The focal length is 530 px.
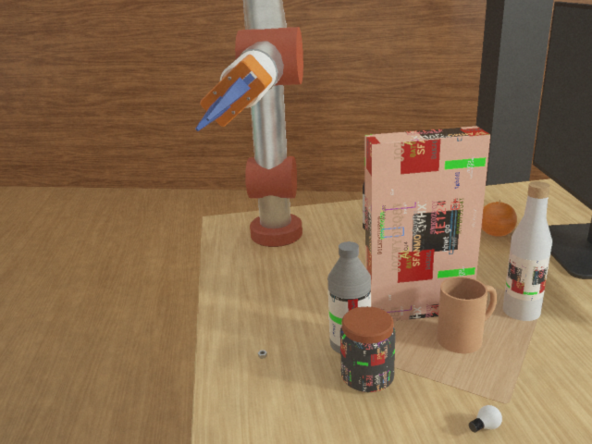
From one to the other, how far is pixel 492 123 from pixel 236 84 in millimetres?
1690

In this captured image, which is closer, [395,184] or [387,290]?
[395,184]

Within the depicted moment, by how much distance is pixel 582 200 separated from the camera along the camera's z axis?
3.608 feet

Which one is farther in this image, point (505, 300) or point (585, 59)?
point (585, 59)

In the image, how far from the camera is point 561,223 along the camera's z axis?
47.57 inches

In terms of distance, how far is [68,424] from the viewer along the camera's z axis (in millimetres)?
1981

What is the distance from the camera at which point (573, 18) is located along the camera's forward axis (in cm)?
109.7

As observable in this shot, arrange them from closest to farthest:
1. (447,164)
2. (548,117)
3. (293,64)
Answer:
1. (447,164)
2. (293,64)
3. (548,117)

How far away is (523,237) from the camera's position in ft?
2.742

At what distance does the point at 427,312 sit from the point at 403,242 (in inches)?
5.70

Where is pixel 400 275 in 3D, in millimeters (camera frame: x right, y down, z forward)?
(172, 87, 867)

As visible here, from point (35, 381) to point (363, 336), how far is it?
1.972m

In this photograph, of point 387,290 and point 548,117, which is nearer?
point 387,290

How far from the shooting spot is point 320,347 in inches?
33.59

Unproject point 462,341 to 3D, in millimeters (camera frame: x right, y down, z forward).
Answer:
(255, 183, 809)

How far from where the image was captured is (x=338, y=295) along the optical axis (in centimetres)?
79.1

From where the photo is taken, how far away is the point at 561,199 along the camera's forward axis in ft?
4.367

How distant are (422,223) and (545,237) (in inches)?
7.56

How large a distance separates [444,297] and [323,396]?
0.234 metres

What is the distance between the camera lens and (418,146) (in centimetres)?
77.8

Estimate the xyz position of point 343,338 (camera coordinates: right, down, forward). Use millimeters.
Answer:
(66, 162, 738)

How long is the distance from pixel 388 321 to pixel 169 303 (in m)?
2.120

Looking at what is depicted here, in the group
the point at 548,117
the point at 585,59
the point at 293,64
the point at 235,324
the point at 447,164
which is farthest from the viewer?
the point at 548,117
